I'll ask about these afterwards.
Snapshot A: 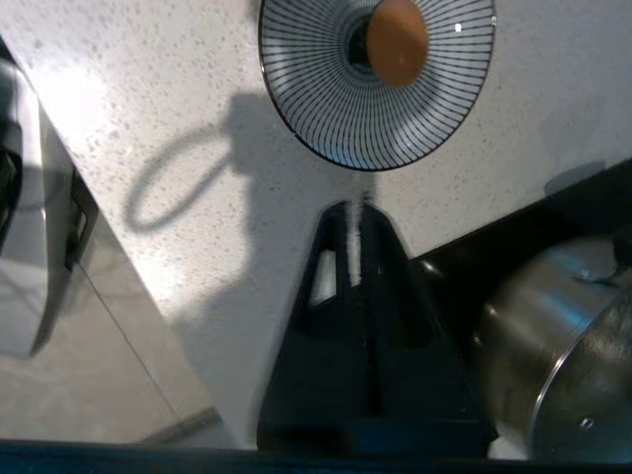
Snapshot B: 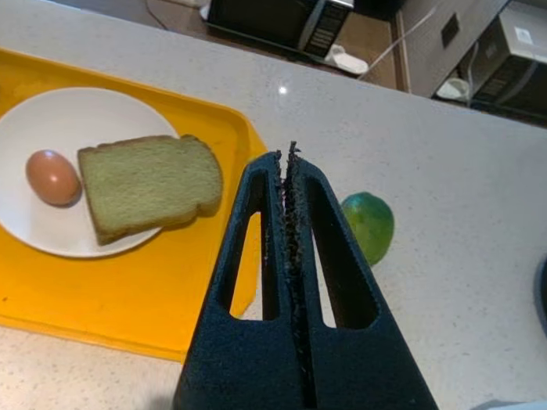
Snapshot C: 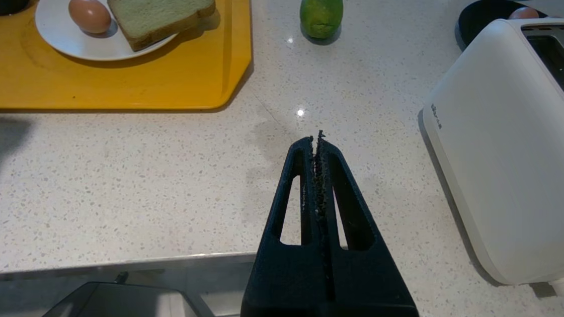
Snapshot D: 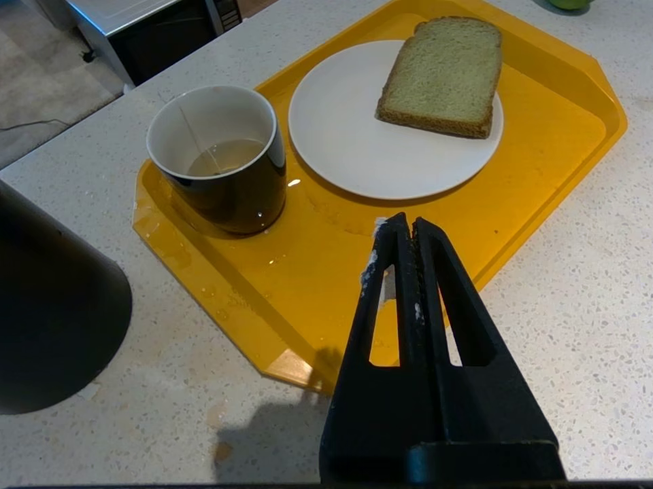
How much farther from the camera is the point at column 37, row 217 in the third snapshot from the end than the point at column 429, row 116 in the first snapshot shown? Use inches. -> 4.3
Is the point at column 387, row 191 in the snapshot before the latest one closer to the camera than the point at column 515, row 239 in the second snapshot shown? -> Yes
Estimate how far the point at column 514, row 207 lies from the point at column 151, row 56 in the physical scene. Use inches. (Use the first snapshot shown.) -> 14.0
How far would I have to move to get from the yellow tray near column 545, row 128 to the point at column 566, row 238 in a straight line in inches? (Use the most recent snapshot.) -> 4.8
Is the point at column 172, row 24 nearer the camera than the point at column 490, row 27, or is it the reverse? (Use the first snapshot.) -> point at column 172, row 24
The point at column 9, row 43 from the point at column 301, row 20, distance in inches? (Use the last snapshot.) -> 75.2
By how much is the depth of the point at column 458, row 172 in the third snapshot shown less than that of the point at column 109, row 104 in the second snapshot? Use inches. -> 7.5
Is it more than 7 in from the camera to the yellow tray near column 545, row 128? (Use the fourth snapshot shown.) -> Yes
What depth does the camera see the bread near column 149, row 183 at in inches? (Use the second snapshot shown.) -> 18.9
